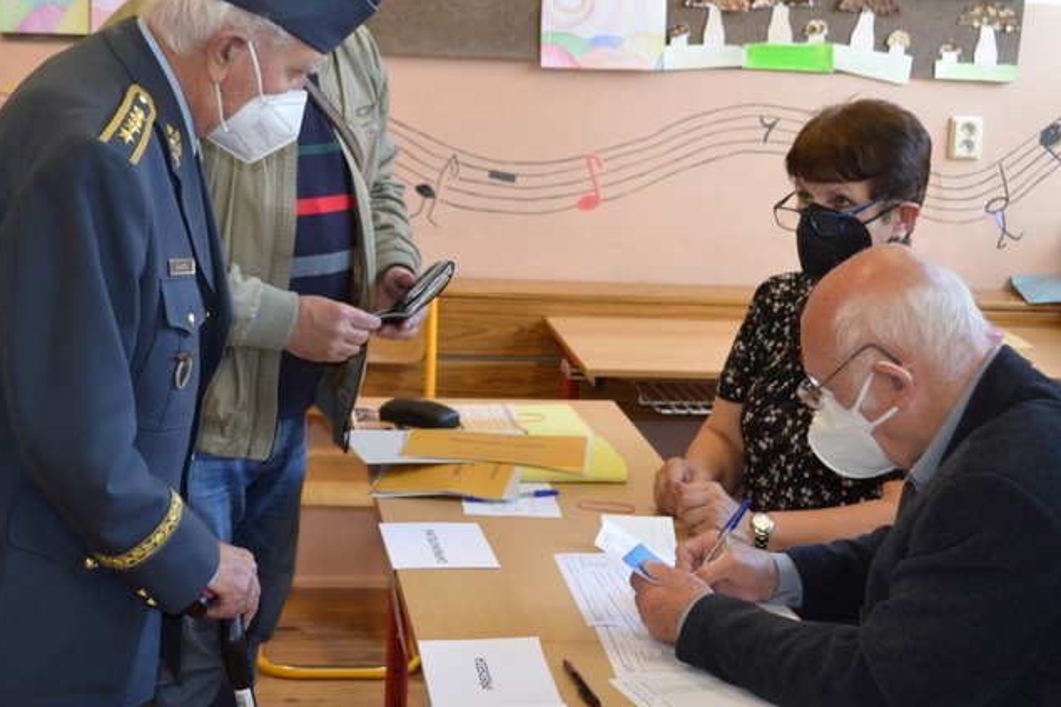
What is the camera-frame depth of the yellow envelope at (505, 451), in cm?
252.5
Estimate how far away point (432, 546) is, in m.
2.13
